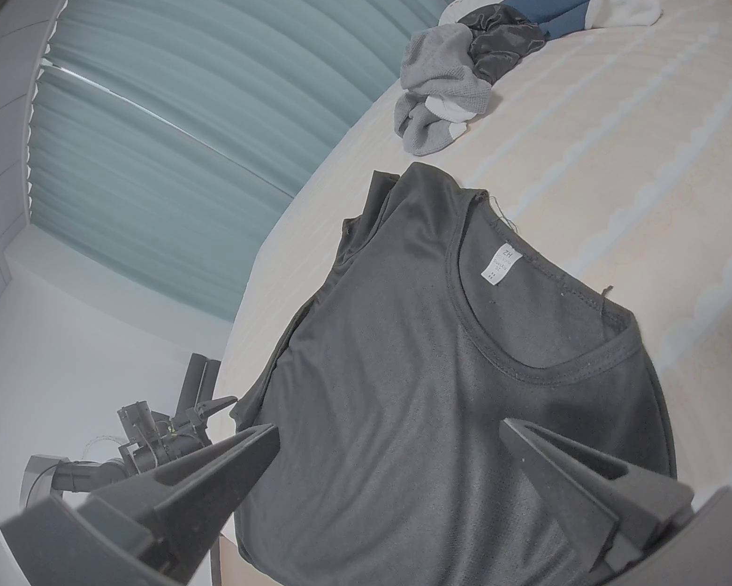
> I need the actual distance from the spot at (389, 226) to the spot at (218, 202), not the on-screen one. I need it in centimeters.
Straight line: 177.5 cm.
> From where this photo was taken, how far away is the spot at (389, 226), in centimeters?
About 30.7 cm.
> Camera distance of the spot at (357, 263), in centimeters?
About 33.6 cm.
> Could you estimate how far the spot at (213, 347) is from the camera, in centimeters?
The camera is 226.0 cm from the spot at (213, 347).
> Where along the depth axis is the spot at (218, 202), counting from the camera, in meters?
The camera is 1.574 m from the spot at (218, 202).
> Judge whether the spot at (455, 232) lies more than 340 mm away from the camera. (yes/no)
No.
